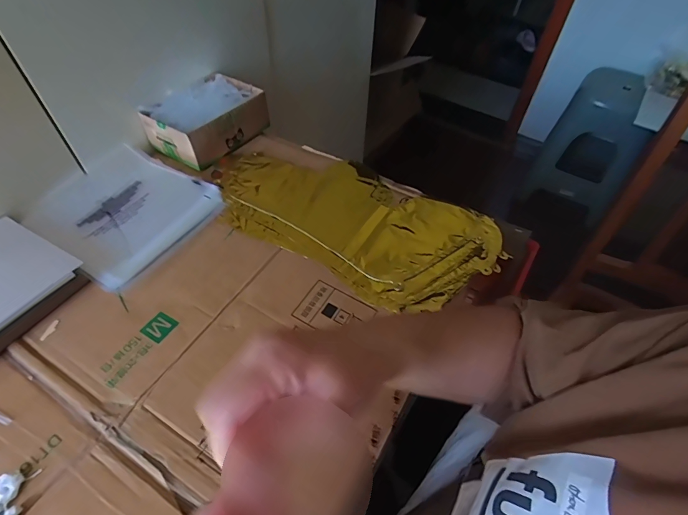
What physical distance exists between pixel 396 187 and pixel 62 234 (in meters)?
0.52

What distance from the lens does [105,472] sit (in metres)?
0.36

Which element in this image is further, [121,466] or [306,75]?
[306,75]

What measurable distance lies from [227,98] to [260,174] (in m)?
0.17

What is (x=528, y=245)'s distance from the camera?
0.95 metres

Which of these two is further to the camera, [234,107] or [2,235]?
[234,107]

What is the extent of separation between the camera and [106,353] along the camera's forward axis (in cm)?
44.3

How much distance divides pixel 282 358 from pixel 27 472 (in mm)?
358

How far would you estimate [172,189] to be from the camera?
0.62 m

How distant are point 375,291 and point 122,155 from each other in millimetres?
499

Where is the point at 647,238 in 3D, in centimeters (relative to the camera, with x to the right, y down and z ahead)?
(107.7, -6.8, 134.6)

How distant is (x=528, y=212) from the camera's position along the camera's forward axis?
1.17 metres

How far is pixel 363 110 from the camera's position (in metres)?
1.41

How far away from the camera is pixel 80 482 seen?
14.09 inches

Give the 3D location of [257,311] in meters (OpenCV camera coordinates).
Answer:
(-0.110, 0.069, 0.482)

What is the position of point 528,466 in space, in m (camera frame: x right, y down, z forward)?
(0.120, 0.136, 0.245)

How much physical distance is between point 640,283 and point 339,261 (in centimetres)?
90.1

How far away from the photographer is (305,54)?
1.13 meters

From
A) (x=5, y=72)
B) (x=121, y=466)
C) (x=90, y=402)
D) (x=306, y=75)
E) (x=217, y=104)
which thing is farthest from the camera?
(x=306, y=75)

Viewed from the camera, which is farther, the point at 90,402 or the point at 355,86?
the point at 355,86

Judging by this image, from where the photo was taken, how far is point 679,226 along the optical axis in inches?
33.78

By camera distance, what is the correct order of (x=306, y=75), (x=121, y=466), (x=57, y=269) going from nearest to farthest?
(x=121, y=466) → (x=57, y=269) → (x=306, y=75)

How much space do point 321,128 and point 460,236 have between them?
2.924 feet
